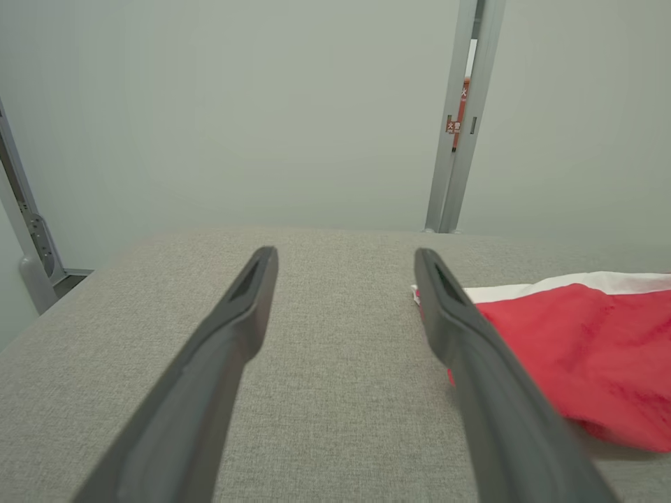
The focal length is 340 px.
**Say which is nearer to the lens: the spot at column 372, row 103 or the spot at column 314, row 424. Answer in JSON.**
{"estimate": "spot at column 314, row 424"}

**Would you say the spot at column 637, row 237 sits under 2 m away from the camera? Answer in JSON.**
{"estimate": true}

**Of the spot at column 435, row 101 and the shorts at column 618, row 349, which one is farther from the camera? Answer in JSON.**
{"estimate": "spot at column 435, row 101"}

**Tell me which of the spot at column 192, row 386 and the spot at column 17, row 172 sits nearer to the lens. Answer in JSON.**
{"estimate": "spot at column 192, row 386"}

